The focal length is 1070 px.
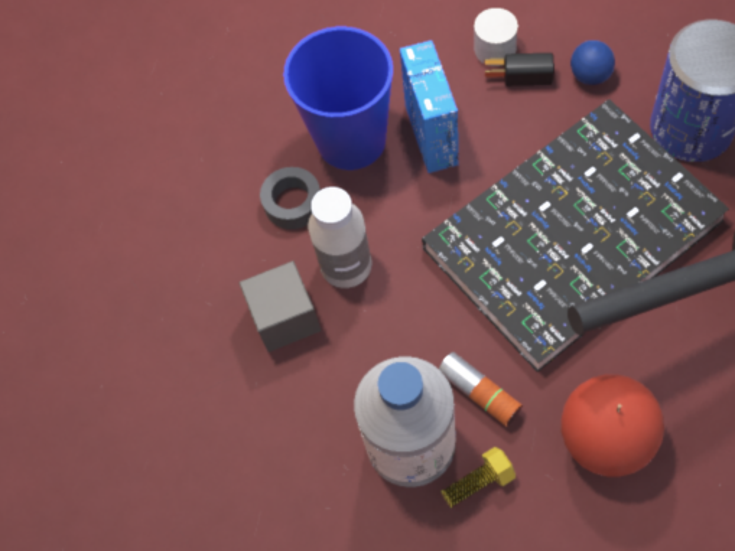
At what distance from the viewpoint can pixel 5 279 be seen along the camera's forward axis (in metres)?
0.935

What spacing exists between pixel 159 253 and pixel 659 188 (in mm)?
430

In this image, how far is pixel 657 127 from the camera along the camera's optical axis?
3.004 feet

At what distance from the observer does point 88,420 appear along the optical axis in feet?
2.864

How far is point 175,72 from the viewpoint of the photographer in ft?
3.323

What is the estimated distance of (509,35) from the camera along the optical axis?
0.957m

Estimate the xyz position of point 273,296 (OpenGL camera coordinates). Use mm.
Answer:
(-74, -17, -853)

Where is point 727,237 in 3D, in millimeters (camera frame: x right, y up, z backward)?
(305, 33, -891)

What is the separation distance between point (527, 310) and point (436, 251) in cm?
9.1

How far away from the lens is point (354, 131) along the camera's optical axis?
882 millimetres

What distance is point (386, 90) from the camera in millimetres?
859

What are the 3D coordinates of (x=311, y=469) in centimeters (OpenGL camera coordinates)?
(-4.4, -15.1, -83.9)

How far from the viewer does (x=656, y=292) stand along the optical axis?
754 millimetres

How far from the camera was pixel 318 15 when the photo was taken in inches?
40.47
